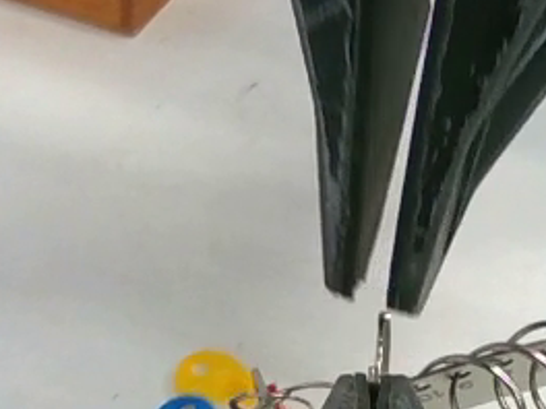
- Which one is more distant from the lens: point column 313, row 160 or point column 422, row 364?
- point column 313, row 160
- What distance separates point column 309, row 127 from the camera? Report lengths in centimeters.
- approximately 35.6 cm
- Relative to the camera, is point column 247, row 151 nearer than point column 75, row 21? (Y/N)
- Y
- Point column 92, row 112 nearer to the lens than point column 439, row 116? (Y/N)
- N
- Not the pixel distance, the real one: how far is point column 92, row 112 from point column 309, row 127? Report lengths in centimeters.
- approximately 8.9 cm
